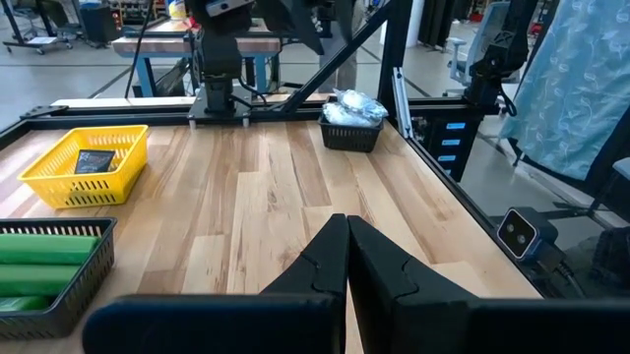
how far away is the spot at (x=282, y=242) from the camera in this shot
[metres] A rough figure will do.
0.38 m.
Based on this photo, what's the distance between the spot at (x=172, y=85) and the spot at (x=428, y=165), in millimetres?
2019 mm.
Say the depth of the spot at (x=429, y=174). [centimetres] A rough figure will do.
52 cm.
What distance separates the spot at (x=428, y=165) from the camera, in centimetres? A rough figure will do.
55 cm.
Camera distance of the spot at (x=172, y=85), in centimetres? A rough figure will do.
210 cm.
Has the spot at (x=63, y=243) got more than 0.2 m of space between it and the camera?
Yes.
